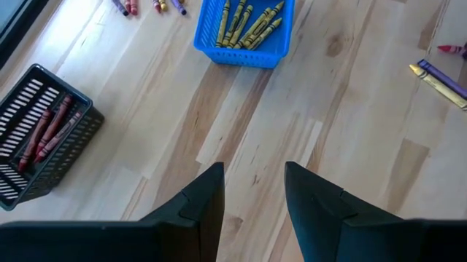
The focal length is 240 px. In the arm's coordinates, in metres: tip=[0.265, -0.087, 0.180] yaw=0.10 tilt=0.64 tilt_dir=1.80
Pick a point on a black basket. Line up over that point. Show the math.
Black basket: at (44, 131)
Where the gripper would land: (258, 191)
Offset right in the picture: about -0.304 m
Offset up in the picture: about 0.085 m
Picture right, in the arm's axes = (cos(yaw), sin(yaw)) = (cos(0.10), sin(0.10)) = (0.995, 0.100)
Picture up, in the arm's axes = (-sin(yaw), cos(yaw)) = (-0.100, 0.995)
Move = offset right * picture right + offset up * picture up = -0.304 * (0.995, 0.100) + 0.085 * (-0.100, 0.995) = (-0.311, 0.054) m
New position = tip + move = (0.265, -0.087) + (-0.311, 0.054) = (-0.046, -0.033) m
Distance to move = sqrt((-0.311)^2 + 0.054^2) = 0.316 m
Lined up to begin with (within 0.02 m)? 0.316 >= 0.02, so no
